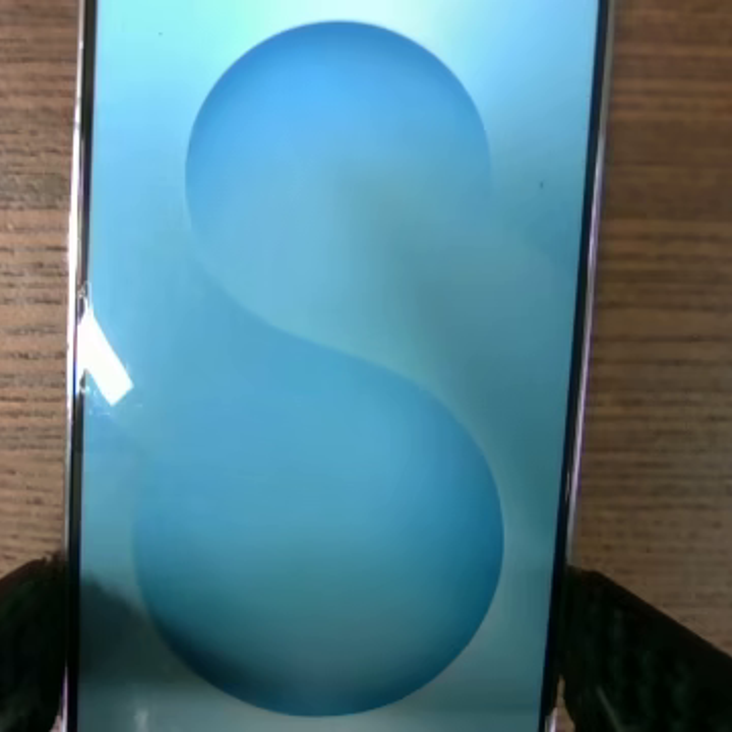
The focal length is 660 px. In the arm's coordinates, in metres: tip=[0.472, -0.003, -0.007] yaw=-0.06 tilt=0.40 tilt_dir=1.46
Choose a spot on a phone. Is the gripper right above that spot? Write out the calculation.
Phone: pixel (332, 234)
Where the gripper would land: (315, 600)
Gap right in the image ≈ 0.002 m
Gap up in the image ≈ 0.052 m
Image right, in the arm's axes = (cos(yaw), sin(yaw)) = (cos(-0.06), sin(-0.06)) = (0.998, -0.060)
Image up, in the arm's axes = (-sin(yaw), cos(yaw)) = (0.060, 0.998)
Move = gap right × image right + gap up × image up = 0.002 × (0.998, -0.060) + 0.052 × (0.060, 0.998) = (0.005, 0.052) m
Goal = tip + move = (0.472, -0.003) + (0.005, 0.052) = (0.477, 0.049) m
Distance to move = √(0.005² + 0.052²) = 0.052 m
Lined up (within 0.02 m)? 0.052 ≥ 0.02, so no
